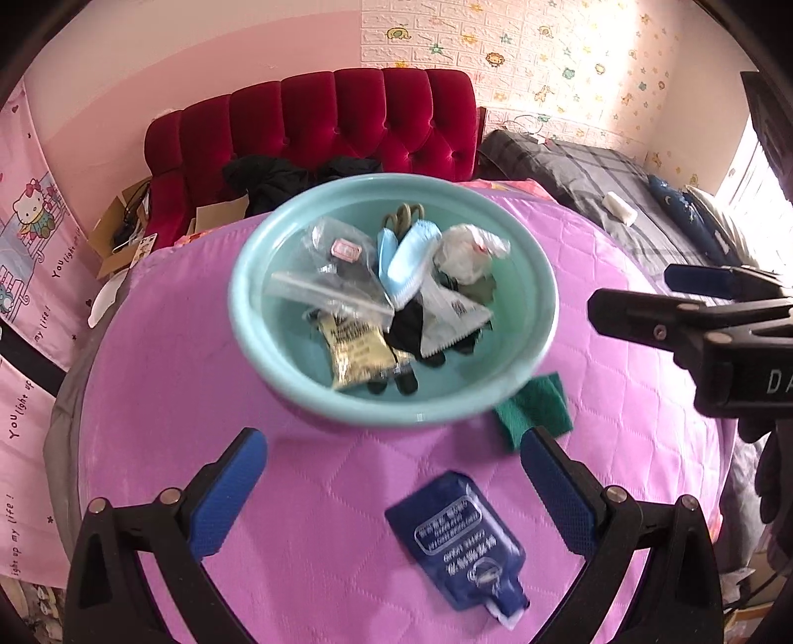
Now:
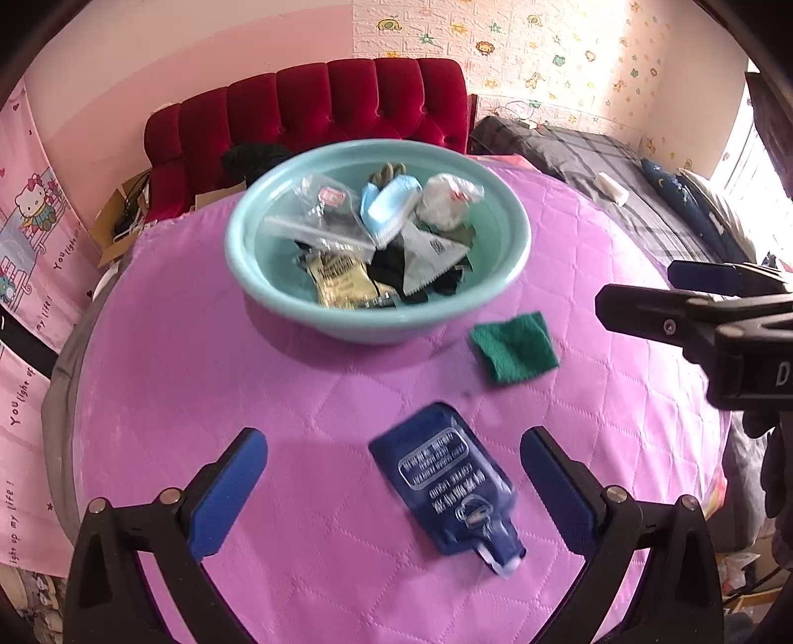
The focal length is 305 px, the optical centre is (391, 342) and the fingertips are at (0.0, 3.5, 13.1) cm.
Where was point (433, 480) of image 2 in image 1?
[447, 545]
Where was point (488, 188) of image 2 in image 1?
[513, 240]
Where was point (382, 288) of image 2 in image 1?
[400, 355]
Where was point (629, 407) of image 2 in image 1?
[636, 464]
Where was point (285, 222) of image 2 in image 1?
[295, 280]
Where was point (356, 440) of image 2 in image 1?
[372, 508]
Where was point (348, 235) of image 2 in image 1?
[363, 296]
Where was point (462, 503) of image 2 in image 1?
[474, 565]
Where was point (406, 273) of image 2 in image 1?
[424, 333]
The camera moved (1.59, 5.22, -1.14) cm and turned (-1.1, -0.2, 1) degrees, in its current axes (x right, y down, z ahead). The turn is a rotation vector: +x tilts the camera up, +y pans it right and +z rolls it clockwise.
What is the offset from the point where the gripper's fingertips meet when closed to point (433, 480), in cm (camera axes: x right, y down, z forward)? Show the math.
Same point in image 1: (447, 545)
Lens distortion: too large to triangulate
Depth ≈ 21.7 cm
Right of the camera ≈ 3.3 cm
Down from the camera ≈ 10.6 cm
From the fingertips = (right, down, depth) - fingertips = (3.3, 10.6, 21.7) - (0.0, 3.5, 13.1) = (3.3, 7.1, 8.6) cm
Between the fingers? no
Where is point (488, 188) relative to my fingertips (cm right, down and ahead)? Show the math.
Same point in image 1: (513, 240)
Lens distortion: too large to triangulate
Depth ≈ 27.5 cm
Right of the camera ≈ 10.1 cm
Down from the camera ≈ -16.0 cm
From the fingertips = (right, down, depth) - fingertips = (10.1, -16.0, 27.5) - (0.0, 3.5, 13.1) = (10.1, -19.5, 14.4) cm
Between the fingers? no
